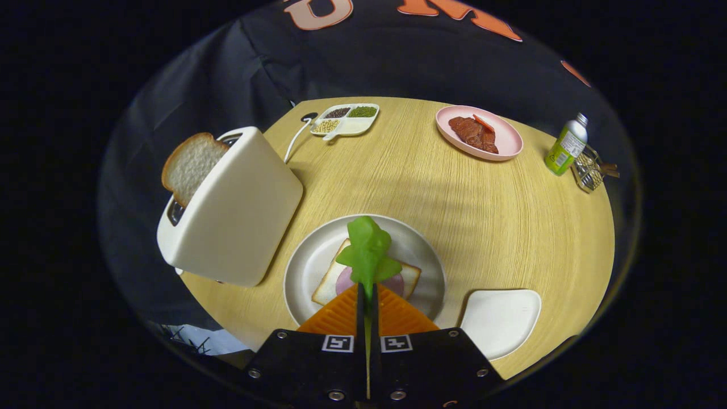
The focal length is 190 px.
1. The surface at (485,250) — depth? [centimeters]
approximately 21.5 centimetres
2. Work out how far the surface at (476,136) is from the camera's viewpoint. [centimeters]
approximately 28.6 centimetres
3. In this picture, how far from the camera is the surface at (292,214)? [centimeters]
approximately 27.4 centimetres
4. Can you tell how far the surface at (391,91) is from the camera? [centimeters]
approximately 53.4 centimetres
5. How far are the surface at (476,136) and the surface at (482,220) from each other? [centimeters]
approximately 19.1 centimetres
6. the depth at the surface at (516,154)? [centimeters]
approximately 25.2 centimetres
